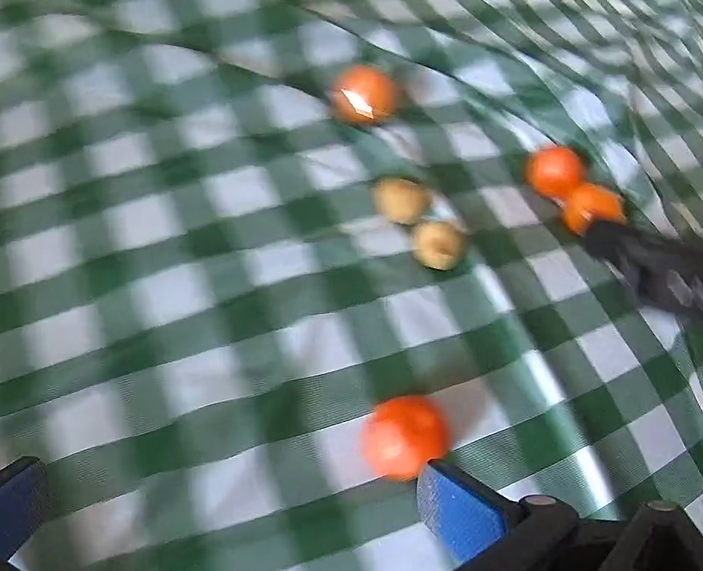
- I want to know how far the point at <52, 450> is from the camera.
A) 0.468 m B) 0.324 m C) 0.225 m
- C
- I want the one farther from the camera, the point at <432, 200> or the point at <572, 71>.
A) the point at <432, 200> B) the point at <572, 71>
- B
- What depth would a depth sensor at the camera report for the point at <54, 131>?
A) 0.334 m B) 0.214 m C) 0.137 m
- A
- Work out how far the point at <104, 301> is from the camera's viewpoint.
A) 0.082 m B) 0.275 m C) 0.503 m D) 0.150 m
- B
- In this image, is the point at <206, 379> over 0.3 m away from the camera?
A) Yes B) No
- B
